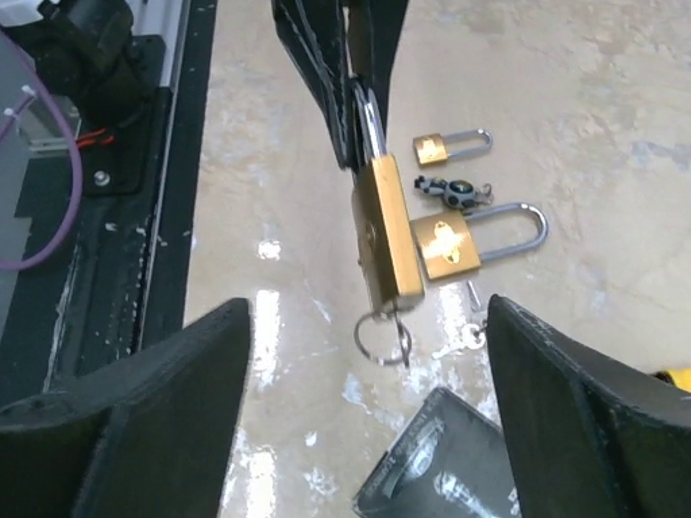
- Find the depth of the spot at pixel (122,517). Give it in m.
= 0.075
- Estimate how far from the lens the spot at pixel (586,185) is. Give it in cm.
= 46.7
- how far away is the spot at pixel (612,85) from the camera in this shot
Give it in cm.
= 50.9
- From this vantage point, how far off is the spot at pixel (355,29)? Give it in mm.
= 217
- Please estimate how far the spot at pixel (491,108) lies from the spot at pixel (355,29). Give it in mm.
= 329
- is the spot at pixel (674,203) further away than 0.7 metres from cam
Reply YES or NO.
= NO
